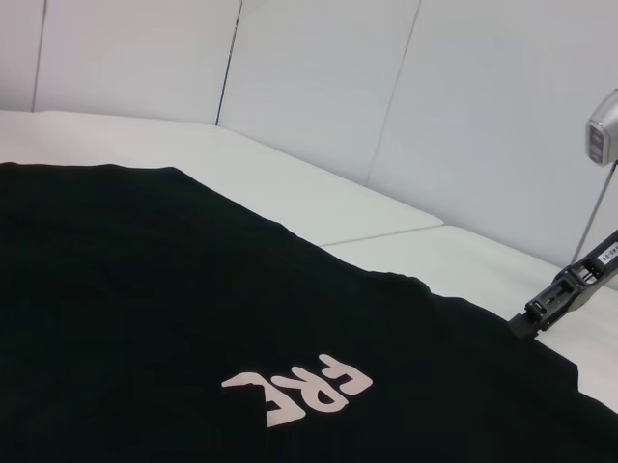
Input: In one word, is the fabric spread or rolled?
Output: Spread
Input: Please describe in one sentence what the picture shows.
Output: A black piece of fabric bearing pale pink letters lies on a white surface in front of light-coloured panels, with part of a mechanical gripper visible at the right edge.
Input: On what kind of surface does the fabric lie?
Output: A flat white surface
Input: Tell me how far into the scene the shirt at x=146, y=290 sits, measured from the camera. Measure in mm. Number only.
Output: 464
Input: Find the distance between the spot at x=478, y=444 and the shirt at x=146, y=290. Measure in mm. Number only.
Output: 265
